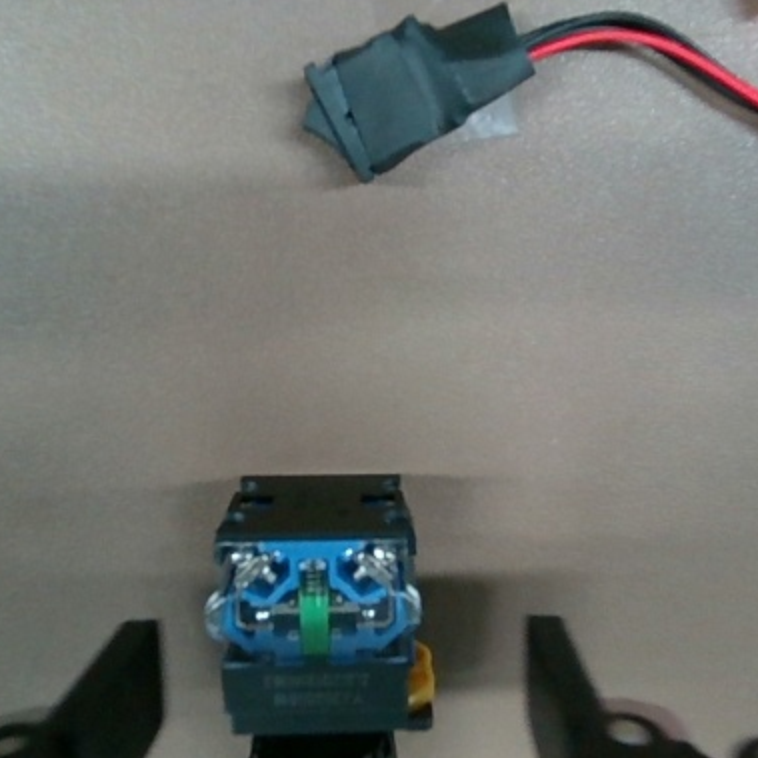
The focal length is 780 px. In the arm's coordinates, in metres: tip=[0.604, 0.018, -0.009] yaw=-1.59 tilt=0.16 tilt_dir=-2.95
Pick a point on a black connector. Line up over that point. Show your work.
Black connector: pixel (409, 69)
Spot straight below the gripper: (345, 647)
Gap right in the image ≈ 0.014 m
Gap up in the image ≈ 0.114 m
Image right, in the arm's axes = (cos(yaw), sin(yaw)) = (cos(-1.59), sin(-1.59)) = (-0.019, -1.000)
Image up, in the arm's axes = (-sin(yaw), cos(yaw)) = (1.000, -0.019)
Move = gap right × image right + gap up × image up = 0.014 × (-0.019, -1.000) + 0.114 × (1.000, -0.019) = (0.114, -0.016) m
New position = tip + move = (0.604, 0.018) + (0.114, -0.016) = (0.718, 0.002) m
Distance to move = √(0.114² + (-0.016)²) = 0.115 m
Lined up to begin with (within 0.02 m)? 0.115 ≥ 0.02, so no
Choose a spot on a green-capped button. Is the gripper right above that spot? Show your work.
Green-capped button: pixel (319, 617)
Spot straight below the gripper: (345, 647)
Gap right in the image ≈ -0.003 m
Gap up in the image ≈ 0.023 m
Image right, in the arm's axes = (cos(yaw), sin(yaw)) = (cos(-1.59), sin(-1.59)) = (-0.019, -1.000)
Image up, in the arm's axes = (-sin(yaw), cos(yaw)) = (1.000, -0.019)
Move = gap right × image right + gap up × image up = -0.003 × (-0.019, -1.000) + 0.023 × (1.000, -0.019) = (0.023, 0.003) m
New position = tip + move = (0.604, 0.018) + (0.023, 0.003) = (0.627, 0.021) m
Distance to move = √(0.023² + 0.003²) = 0.023 m
Lined up (within 0.02 m)? 0.023 ≥ 0.02, so no
